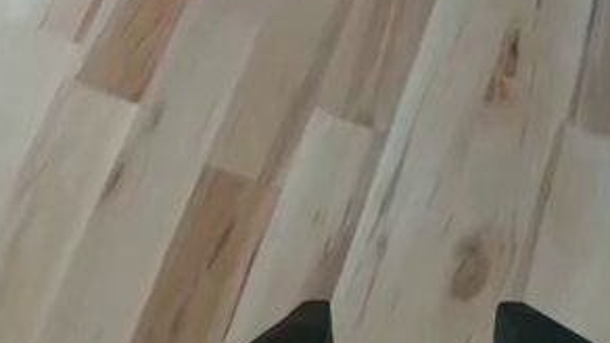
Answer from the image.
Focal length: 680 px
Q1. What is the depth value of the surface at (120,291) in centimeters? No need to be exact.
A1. 35 centimetres.

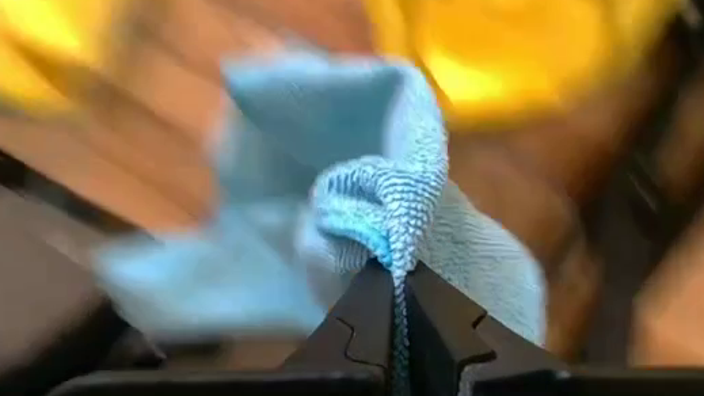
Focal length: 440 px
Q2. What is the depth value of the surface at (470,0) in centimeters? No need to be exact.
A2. 26 centimetres.

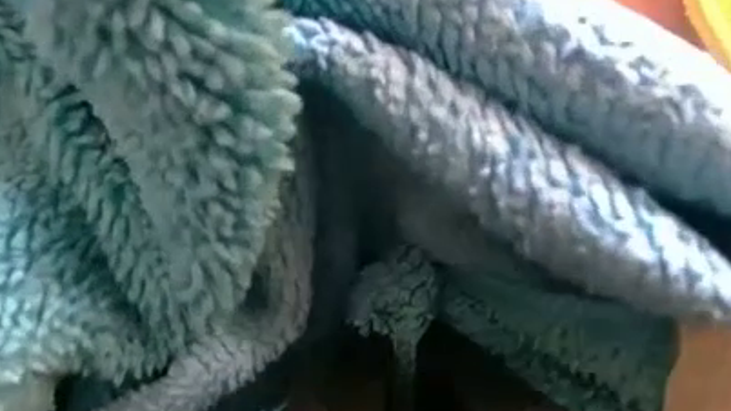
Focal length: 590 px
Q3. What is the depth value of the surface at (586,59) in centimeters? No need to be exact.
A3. 7 centimetres.

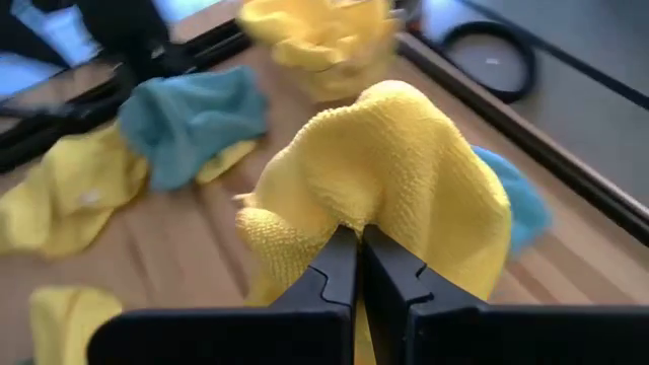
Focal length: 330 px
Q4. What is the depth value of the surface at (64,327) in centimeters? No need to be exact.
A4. 34 centimetres.

